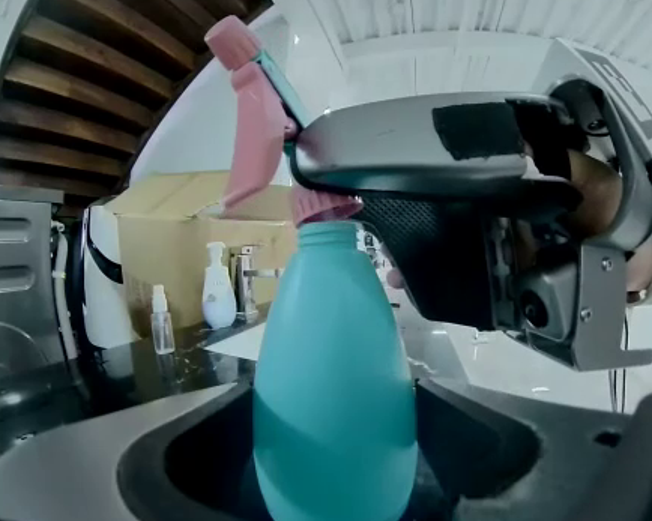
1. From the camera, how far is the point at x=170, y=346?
29.0 cm
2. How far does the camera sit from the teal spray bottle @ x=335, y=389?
6.2 cm
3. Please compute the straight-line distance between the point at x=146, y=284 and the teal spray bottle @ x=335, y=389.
73.6 cm
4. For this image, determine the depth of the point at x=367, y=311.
7.3 cm
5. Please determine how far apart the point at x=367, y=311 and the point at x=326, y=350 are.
1.9 cm
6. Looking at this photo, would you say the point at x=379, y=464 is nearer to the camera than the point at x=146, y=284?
yes
